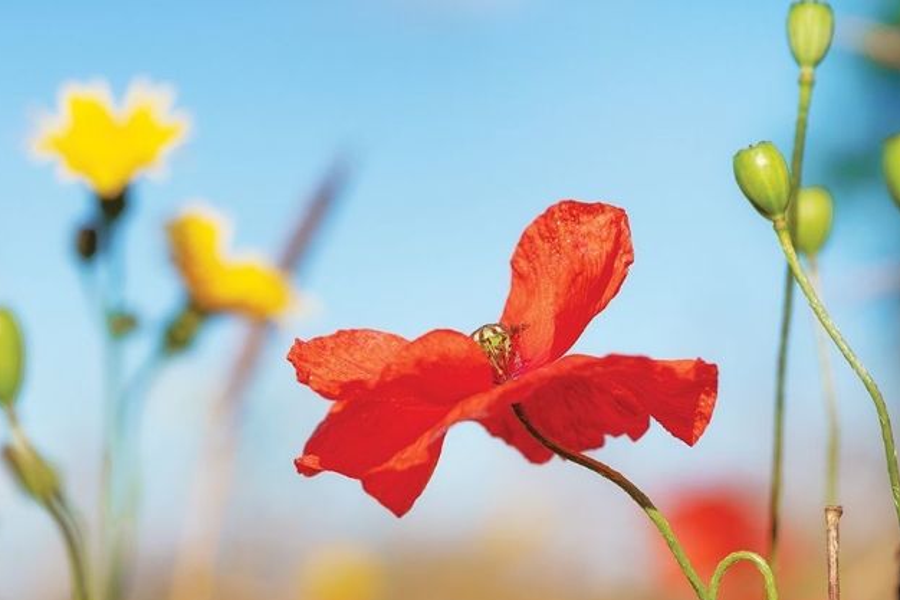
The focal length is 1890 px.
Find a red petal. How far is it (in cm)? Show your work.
Pixel: (620, 399)
Edges: (524, 405), (716, 393)
Apparent size = √((716 - 524)² + (405 - 393)²) = 192 px
Physical size ≈ 2.9 cm
Distance = focal length × physical size / apparent size = 1890 × 2.9 / 192 = 28.5 cm
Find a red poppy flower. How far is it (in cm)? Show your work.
Pixel: (501, 369)
Edges: (296, 461), (713, 366)
Apparent size = √((713 - 296)² + (461 - 366)²) = 428 px
Physical size ≈ 6.4 cm
Distance = focal length × physical size / apparent size = 1890 × 6.4 / 428 = 28.3 cm
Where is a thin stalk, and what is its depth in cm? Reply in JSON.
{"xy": [784, 344], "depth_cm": 30.5}
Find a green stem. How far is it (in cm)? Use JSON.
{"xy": [779, 429], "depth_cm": 30.7}
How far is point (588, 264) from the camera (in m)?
0.284
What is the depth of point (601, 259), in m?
0.281
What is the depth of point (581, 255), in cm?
28.5
